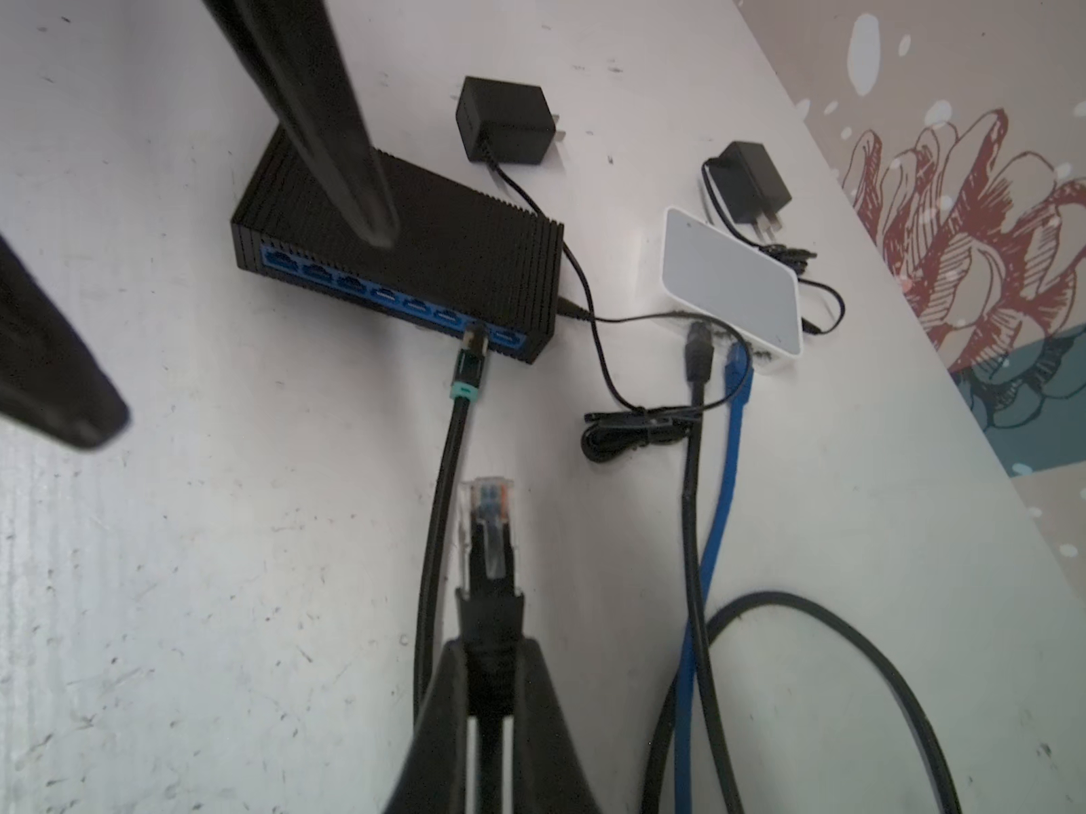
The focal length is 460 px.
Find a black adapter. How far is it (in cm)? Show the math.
Position in the image: (503, 114)
Edges: (456, 116), (555, 130)
Size in pixels = sqrt((555 - 456)^2 + (130 - 116)^2) = 100 px
Physical size ≈ 5.9 cm
Depth = focal length * physical size / size in pixels = 460 * 5.9 / 100 = 27.1 cm
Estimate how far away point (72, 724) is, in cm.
13.4
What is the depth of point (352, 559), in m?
0.17
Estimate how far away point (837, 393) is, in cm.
30.8
